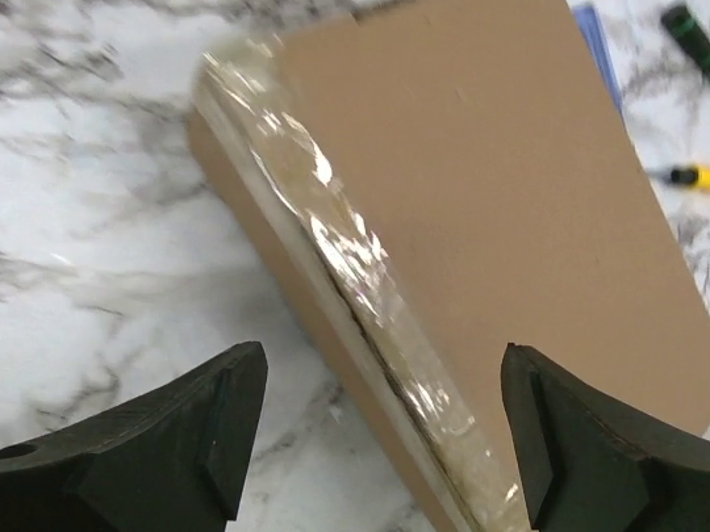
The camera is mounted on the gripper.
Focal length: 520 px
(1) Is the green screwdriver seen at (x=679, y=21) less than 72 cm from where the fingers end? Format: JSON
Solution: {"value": true}
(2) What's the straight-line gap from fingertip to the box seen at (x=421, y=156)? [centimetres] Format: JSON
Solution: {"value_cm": 9.5}
